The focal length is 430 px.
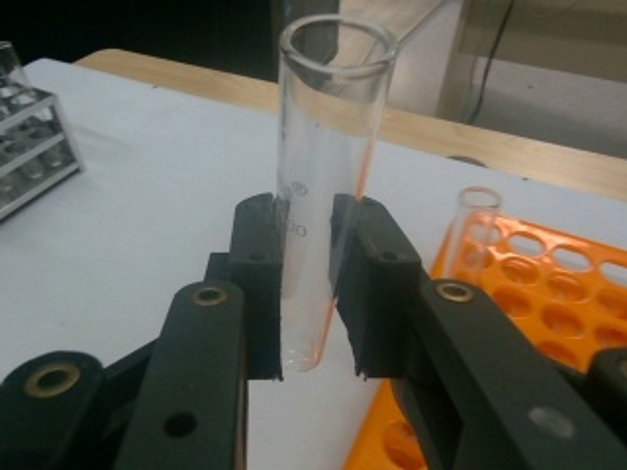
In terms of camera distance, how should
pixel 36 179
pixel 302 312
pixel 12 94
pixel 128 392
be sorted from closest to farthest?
pixel 128 392
pixel 302 312
pixel 12 94
pixel 36 179

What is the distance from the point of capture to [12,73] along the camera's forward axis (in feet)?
0.976

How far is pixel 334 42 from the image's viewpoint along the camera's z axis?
7.0 cm

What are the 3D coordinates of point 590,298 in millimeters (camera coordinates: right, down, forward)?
(135, 31, 220)

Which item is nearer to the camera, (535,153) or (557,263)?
(557,263)

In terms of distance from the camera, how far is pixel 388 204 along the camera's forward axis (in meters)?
0.342

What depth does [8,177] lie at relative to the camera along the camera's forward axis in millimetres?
313

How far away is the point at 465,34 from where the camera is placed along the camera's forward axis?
139.5cm

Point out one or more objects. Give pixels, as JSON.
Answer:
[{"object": "test tube", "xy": [322, 185]}]

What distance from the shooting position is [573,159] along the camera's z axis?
1.389 feet

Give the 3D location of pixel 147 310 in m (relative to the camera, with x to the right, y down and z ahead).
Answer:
(-0.106, 0.048, 0.263)

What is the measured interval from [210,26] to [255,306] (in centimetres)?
150.6

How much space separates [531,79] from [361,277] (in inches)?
90.87

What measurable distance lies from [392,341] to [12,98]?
35.6 cm

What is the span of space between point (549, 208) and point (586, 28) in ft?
3.985

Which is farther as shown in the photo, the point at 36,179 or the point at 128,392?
the point at 36,179

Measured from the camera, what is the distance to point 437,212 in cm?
33.6

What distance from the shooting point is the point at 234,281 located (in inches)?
3.06
